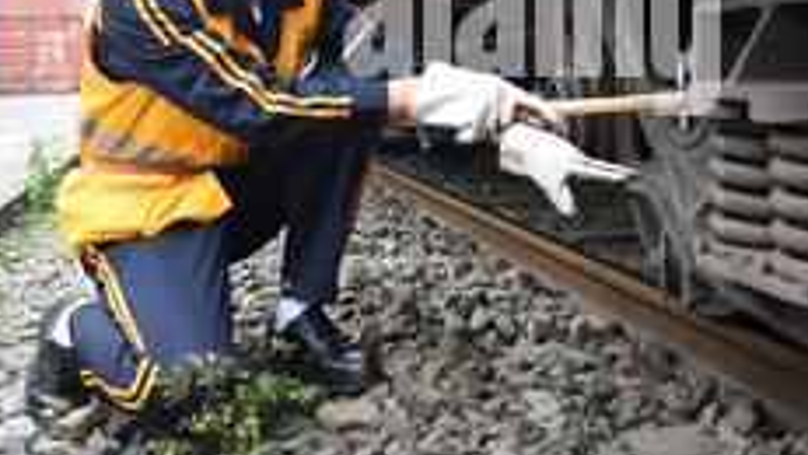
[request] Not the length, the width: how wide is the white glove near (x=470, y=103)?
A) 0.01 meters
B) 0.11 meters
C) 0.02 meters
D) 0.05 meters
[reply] B
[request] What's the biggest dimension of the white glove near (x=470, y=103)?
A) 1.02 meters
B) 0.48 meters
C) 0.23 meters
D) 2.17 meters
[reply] C
